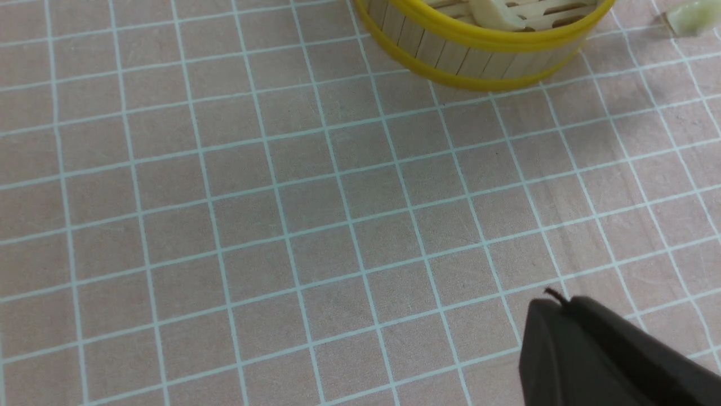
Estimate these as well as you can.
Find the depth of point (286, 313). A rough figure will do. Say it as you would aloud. Three hundred fifty-eight millimetres.
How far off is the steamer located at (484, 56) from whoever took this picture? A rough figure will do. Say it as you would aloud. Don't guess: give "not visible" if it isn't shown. Three hundred eighty-eight millimetres.
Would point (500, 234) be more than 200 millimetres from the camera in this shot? Yes.
